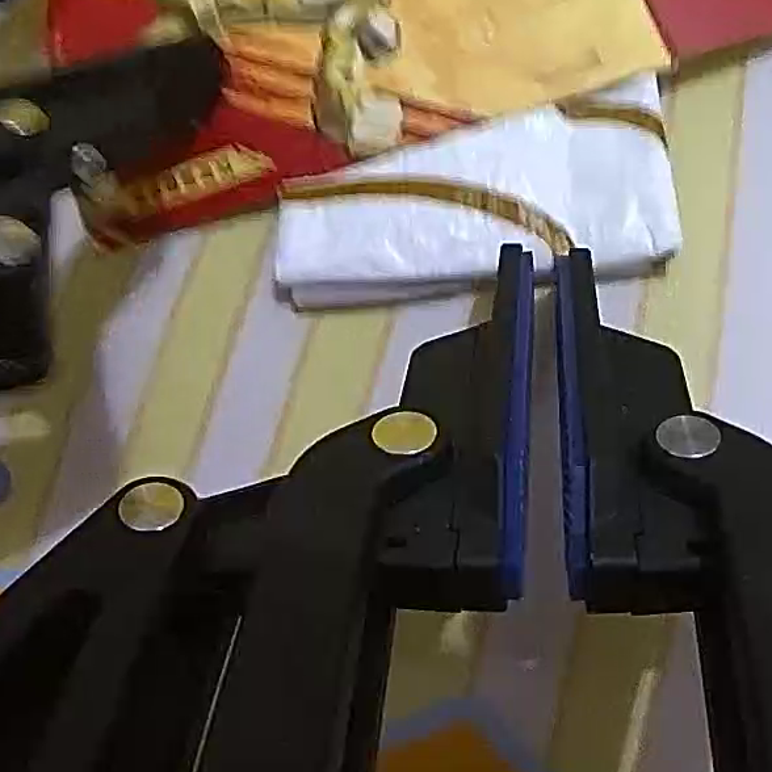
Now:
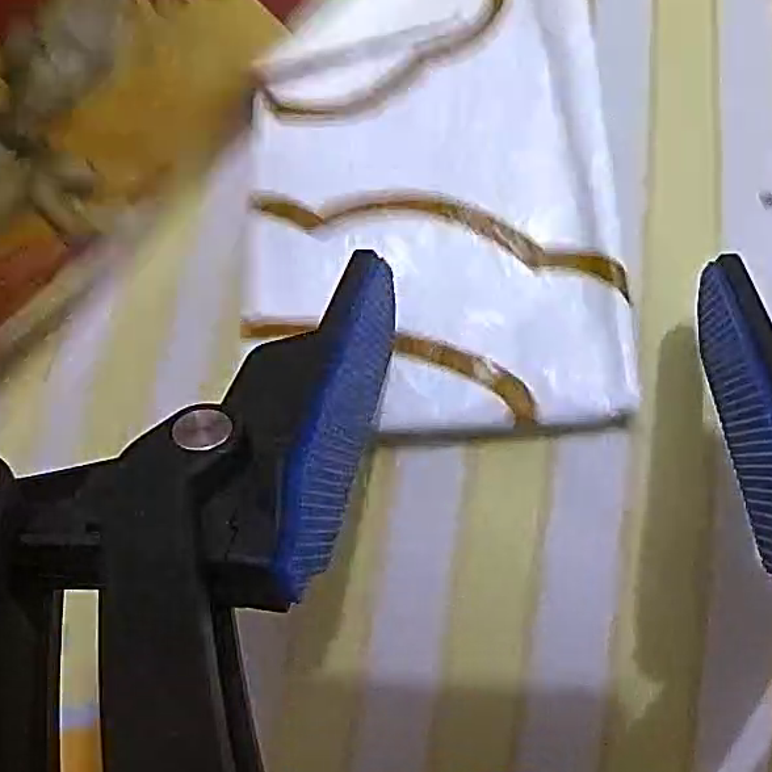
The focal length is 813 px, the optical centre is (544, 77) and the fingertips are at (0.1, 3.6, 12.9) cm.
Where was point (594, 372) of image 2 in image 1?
[635, 214]
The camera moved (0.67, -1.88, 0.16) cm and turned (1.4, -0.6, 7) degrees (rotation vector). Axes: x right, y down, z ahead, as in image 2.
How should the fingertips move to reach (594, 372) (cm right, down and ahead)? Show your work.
Match in image 1: (635, 214)
Lens distortion: too large to triangulate
Estimated depth ≈ 12.9 cm
Right of the camera ≈ 0.8 cm
Down from the camera ≈ 4.9 cm
Offset = (right, down, depth) − fingertips = (0.8, 4.9, 12.9) − (0.1, 3.6, 12.9) = (0.7, 1.3, 0.0) cm
Would the fingertips close on that exact spot? maybe
